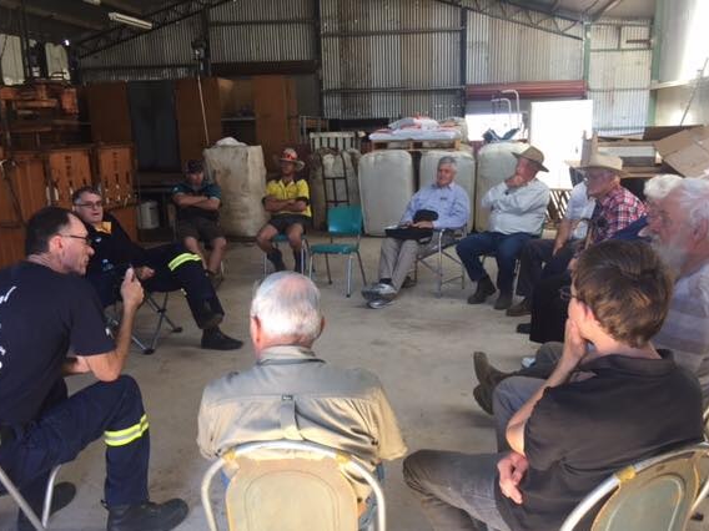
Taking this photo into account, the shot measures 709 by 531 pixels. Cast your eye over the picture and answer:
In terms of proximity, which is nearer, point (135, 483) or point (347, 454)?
point (347, 454)

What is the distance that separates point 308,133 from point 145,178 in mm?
3501

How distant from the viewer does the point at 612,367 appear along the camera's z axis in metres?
1.33

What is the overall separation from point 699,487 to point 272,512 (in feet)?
3.22

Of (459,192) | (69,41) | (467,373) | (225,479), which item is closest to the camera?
(225,479)

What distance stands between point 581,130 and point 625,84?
17.1 ft

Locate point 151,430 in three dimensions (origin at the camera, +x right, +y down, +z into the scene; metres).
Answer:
(-0.96, 0.79, 2.96)

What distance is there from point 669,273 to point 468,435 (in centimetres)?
159

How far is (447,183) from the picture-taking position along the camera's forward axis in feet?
17.3

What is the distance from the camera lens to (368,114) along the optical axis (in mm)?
14974

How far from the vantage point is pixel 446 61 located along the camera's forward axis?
14627mm

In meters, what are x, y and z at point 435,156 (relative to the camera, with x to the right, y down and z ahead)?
(0.97, -1.32, 7.47)

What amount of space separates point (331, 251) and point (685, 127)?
3.43m

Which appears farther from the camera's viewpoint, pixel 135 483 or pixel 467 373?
pixel 467 373

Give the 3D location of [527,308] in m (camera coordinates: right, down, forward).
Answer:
(1.26, 0.31, 4.50)

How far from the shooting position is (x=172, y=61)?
1534cm

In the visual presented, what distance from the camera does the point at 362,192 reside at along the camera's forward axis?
7683 millimetres

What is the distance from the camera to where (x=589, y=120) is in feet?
35.1

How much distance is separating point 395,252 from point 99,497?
3125 millimetres

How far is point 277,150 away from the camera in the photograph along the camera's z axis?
32.3 ft

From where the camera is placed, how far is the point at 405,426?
2.92 metres

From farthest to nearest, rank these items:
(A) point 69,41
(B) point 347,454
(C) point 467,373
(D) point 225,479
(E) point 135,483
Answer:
(A) point 69,41, (C) point 467,373, (E) point 135,483, (D) point 225,479, (B) point 347,454

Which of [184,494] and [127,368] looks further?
[127,368]
